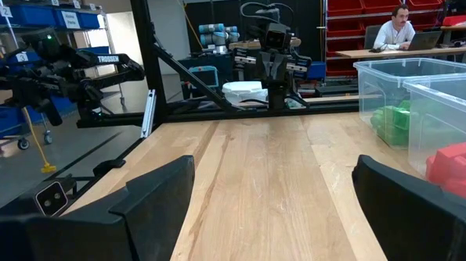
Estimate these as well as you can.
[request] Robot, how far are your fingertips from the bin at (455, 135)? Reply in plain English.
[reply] The distance from the fingertips to the bin at (455, 135) is 325 millimeters.
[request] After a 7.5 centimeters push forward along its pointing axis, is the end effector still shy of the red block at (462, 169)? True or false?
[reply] True
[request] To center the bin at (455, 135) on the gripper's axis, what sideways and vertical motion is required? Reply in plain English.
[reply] To center the bin at (455, 135) on the tool axis, the gripper moves 248 millimeters to the right and 73 millimeters down.
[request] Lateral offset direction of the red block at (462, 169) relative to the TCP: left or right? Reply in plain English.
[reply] Relative to the end effector, the red block at (462, 169) falls on the right.
